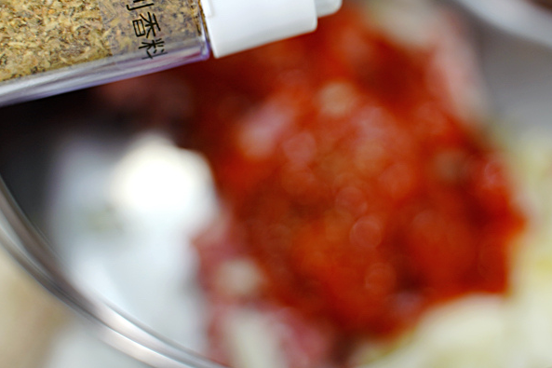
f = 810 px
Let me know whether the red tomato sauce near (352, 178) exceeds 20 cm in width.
no
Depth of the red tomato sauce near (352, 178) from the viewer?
approximately 9.8 in
